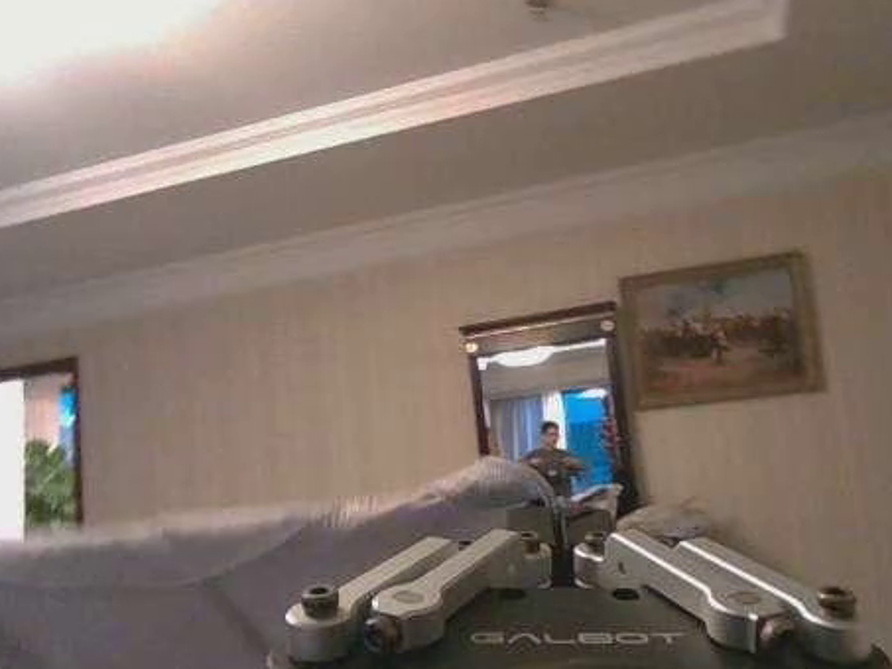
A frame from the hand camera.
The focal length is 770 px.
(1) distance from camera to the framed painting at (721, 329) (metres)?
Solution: ~3.48 meters
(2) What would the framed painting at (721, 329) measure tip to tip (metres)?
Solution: ~0.87 meters
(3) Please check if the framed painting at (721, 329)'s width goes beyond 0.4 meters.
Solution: Yes
